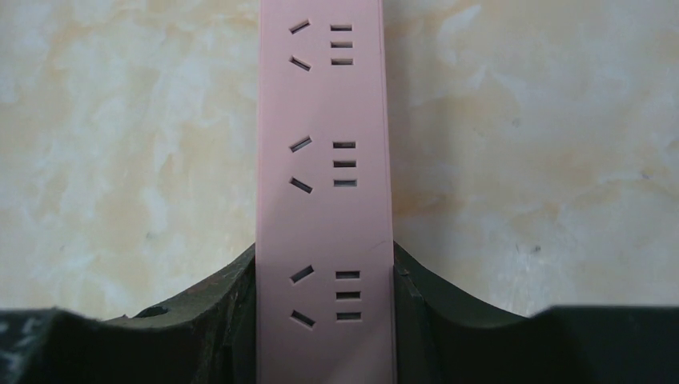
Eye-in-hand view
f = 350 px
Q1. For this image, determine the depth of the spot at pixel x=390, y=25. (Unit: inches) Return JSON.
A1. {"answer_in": 5.9}

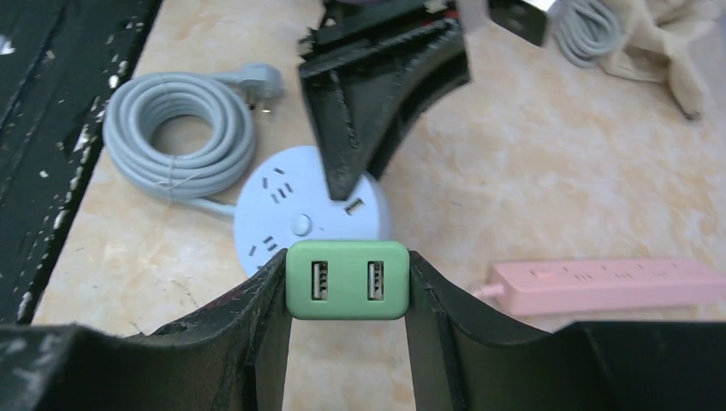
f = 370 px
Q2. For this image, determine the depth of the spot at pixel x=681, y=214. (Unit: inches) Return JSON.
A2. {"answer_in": 16.3}

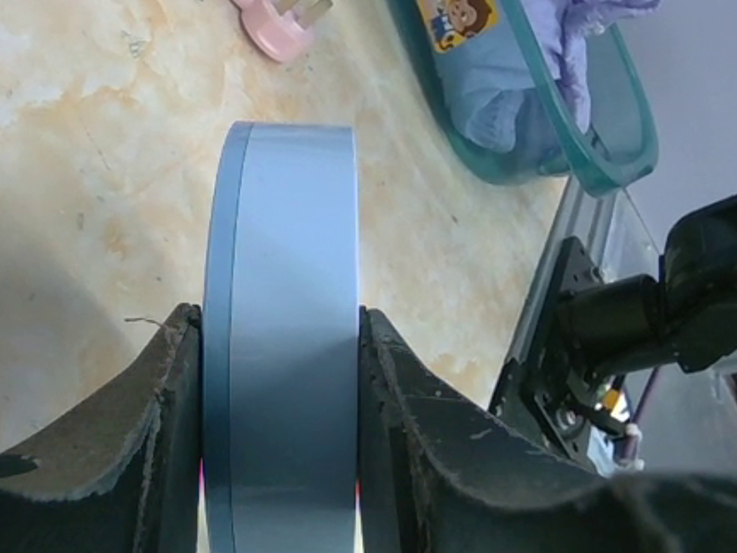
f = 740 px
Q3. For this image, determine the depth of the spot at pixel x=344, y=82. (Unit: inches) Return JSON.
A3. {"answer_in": 16.4}

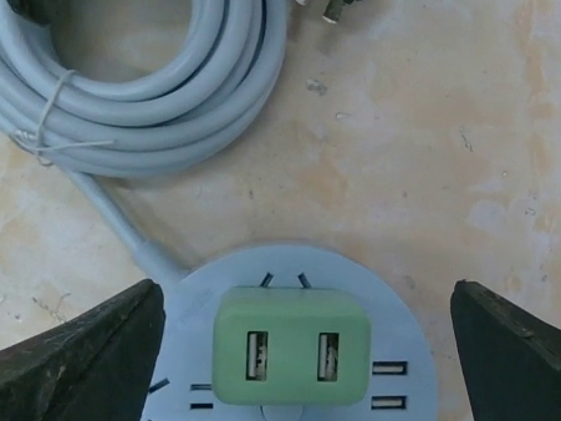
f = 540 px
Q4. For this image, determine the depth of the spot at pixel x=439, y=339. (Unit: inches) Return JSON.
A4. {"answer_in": 8.4}

